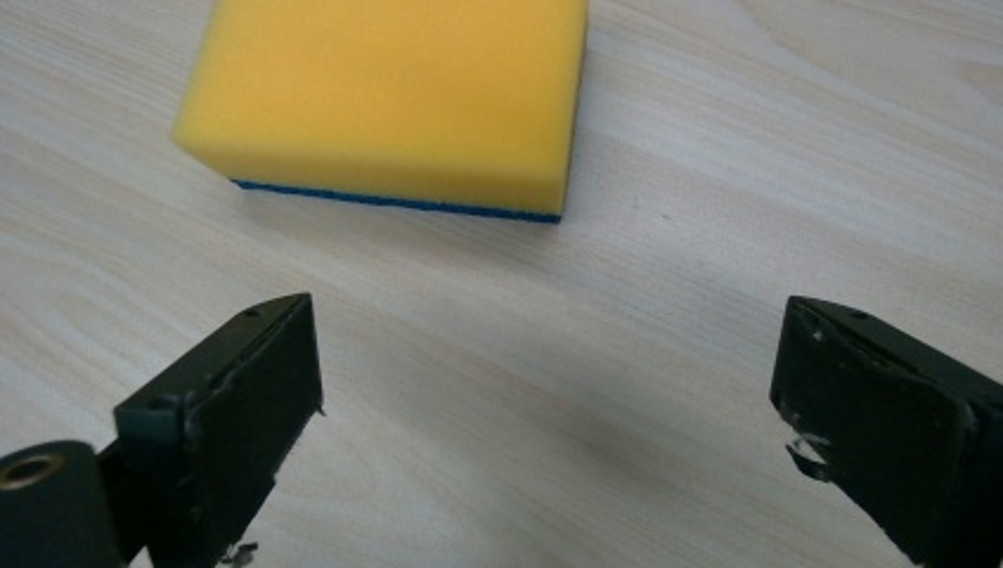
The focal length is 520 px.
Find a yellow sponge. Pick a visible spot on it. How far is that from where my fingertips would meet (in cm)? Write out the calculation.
Where the fingertips would meet: at (541, 313), depth ≈ 11.2 cm
Yellow sponge: at (374, 100), depth ≈ 13.6 cm
Forward = object depth - fingertip depth = 13.6 - 11.2 = 2.4 cm
Right of the fingertips ≈ -4.2 cm
Down from the fingertips ≈ -5.5 cm
Straight-line distance = √(forward² + right² + down²) = √(2.4² + (-4.2)² + (-5.5)²) = 7.3 cm
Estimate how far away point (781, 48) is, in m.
0.17
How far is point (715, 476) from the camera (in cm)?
14.1
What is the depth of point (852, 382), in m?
0.07
